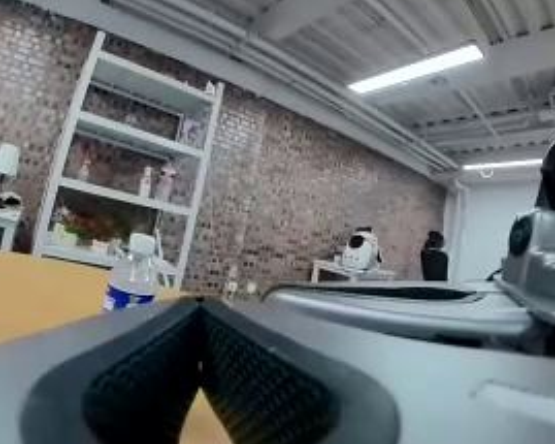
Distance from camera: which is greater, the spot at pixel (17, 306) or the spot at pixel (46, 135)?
spot at pixel (46, 135)
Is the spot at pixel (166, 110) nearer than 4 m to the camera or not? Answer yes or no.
Yes.
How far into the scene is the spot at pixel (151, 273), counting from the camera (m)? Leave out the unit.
0.37
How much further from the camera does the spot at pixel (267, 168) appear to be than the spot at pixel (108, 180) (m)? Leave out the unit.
1.03
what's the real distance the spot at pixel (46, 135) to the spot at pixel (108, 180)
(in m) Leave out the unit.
0.61
